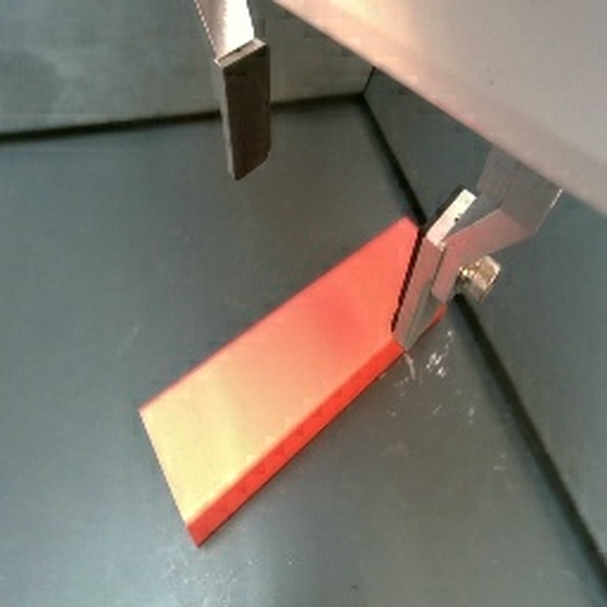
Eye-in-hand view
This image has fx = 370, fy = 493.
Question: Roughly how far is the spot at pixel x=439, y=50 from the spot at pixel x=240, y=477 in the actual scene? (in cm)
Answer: 11.6

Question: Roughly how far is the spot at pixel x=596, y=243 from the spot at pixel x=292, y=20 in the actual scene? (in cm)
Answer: 22.0

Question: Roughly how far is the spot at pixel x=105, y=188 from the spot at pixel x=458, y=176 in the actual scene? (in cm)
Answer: 21.8

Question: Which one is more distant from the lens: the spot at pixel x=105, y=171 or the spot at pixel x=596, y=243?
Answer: spot at pixel x=105, y=171

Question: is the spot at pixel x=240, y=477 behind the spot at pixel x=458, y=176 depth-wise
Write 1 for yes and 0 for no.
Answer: 0

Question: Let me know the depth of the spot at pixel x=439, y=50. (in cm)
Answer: 6.1

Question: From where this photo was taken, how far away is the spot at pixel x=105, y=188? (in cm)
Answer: 23.3

